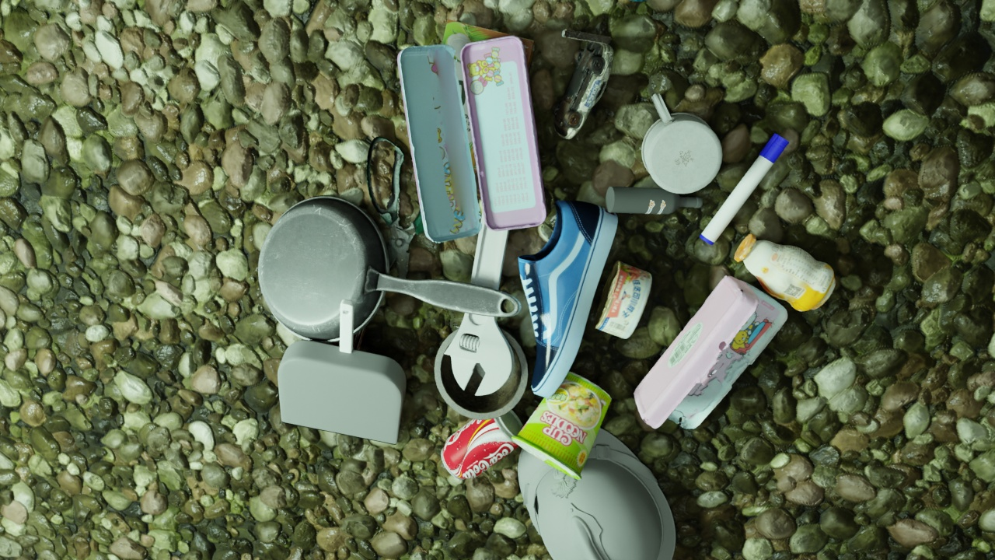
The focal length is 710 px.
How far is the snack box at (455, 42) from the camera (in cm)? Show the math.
Edges: (406, 124), (532, 40)
Actual span ≈ 17.6 cm
Apparent span = √((532 − 406)² + (124 − 40)²) = 151 px
Distance = focal length × actual span / apparent span = 710 × 17.6 / 151 = 82.8 cm
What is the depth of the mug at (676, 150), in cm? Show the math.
Edges: (661, 95), (661, 188)
Actual span ≈ 10.4 cm
Apparent span = 188 − 95 = 93 px
Distance = focal length × actual span / apparent span = 710 × 10.4 / 93 = 79.4 cm
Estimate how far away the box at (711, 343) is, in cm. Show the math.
Edges: (760, 290), (652, 427)
Actual span ≈ 21.2 cm
Apparent span = √((760 − 652)² + (427 − 290)²) = 174 px
Distance = focal length × actual span / apparent span = 710 × 21.2 / 174 = 86.5 cm
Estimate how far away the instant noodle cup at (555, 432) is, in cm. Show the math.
Edges: (593, 383), (543, 462)
Actual span ≈ 11.7 cm
Apparent span = √((593 − 543)² + (462 − 383)²) = 93 px
Distance = focal length × actual span / apparent span = 710 × 11.7 / 93 = 89.3 cm
